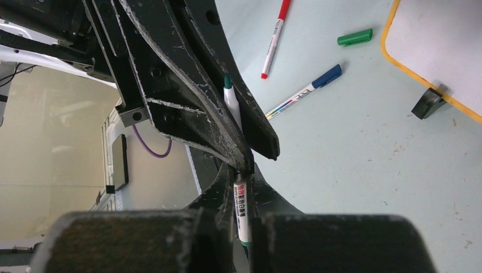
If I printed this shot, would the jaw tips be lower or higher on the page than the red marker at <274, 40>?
Lower.

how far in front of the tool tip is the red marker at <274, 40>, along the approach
0.296 metres.

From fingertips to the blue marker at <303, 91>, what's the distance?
0.231 metres.

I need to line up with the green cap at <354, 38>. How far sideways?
Right 0.142 metres.

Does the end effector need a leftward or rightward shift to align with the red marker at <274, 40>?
Right.

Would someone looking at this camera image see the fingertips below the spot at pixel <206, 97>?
Yes.

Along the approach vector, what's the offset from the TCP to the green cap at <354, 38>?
0.210 metres.

